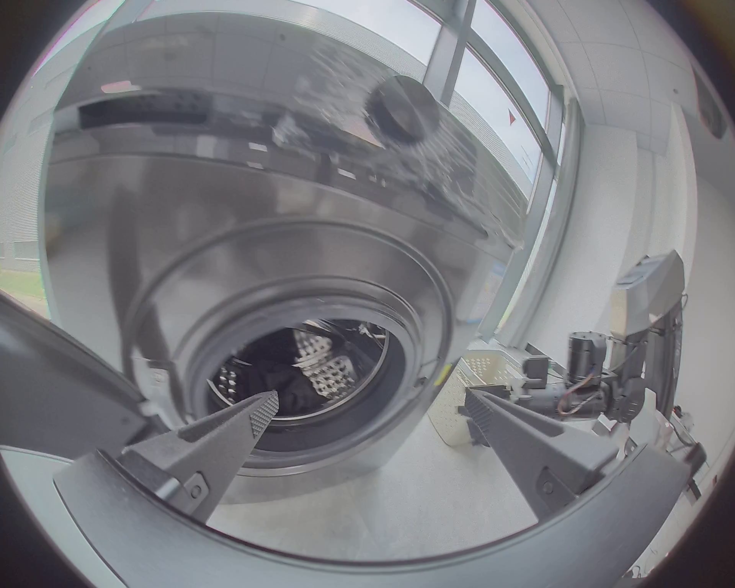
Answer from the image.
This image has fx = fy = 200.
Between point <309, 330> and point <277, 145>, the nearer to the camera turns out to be point <277, 145>.
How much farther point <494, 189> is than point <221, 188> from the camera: 10.7 centimeters.
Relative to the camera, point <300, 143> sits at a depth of 10.6 centimeters.
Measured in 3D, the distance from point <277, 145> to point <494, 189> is 24.5 centimeters.
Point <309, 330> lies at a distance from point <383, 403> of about 29.7 centimeters.
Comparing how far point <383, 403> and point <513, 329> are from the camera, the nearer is point <383, 403>.
